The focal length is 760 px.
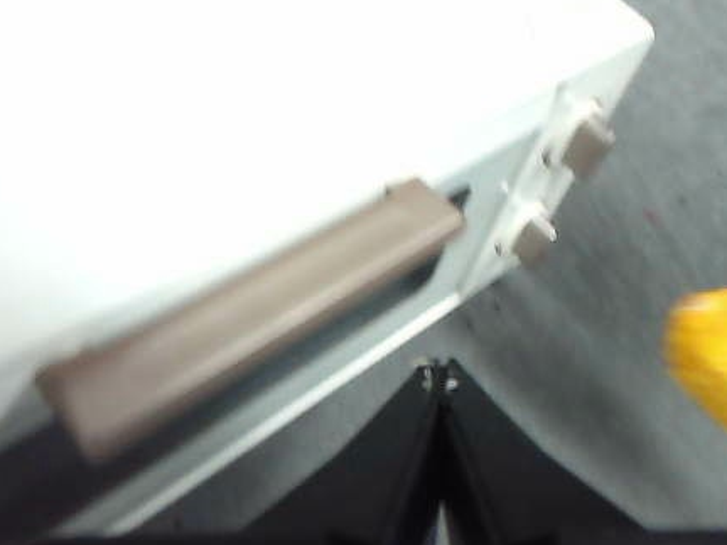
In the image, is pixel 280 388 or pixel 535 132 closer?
pixel 535 132

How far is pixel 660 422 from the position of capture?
1.496 feet

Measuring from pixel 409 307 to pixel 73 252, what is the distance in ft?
0.660

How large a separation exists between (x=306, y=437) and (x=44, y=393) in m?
0.220

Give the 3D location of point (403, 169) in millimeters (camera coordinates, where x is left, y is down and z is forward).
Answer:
(-14, -36, 266)

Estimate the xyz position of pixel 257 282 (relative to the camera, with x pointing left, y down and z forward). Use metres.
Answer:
(0.032, 0.003, 0.238)

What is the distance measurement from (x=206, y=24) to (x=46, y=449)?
0.505 feet

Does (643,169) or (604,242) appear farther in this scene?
(643,169)

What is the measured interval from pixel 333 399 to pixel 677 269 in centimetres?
26.7

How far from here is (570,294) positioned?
1.644ft

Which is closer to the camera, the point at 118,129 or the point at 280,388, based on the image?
the point at 118,129

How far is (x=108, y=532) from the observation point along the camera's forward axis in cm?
35.3

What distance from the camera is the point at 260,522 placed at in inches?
3.28

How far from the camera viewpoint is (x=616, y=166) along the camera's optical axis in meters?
0.581

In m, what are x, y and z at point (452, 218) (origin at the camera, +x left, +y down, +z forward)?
(-0.031, -0.019, 0.262)

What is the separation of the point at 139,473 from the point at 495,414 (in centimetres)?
25.3

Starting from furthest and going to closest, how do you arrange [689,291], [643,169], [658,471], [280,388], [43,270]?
[643,169] → [689,291] → [658,471] → [280,388] → [43,270]

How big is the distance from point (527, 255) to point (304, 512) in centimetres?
35.0

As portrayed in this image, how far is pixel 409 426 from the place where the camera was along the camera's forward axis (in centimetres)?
10.4

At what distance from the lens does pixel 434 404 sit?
0.363 ft

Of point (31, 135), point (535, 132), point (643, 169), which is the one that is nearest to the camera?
point (31, 135)

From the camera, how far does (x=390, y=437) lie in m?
0.101

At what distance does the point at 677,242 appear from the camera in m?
0.545
